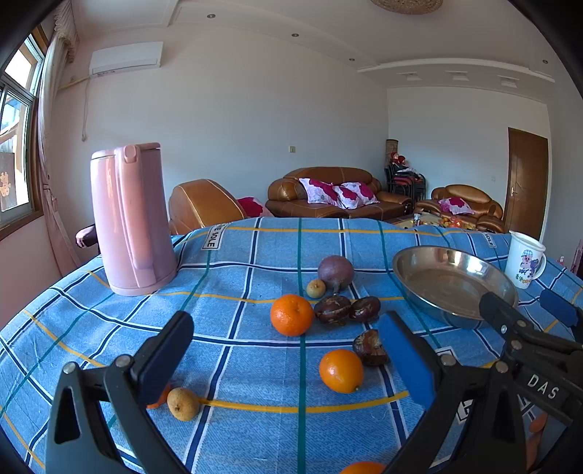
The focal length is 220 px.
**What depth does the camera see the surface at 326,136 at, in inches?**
~119.1 inches

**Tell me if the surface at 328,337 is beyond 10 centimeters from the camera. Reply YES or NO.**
YES

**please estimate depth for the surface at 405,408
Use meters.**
~0.131 meters

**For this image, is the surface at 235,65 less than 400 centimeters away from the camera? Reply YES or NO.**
YES

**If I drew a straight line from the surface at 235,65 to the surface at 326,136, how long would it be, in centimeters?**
~170.0 centimeters

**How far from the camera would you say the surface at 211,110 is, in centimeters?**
~204.0 centimeters

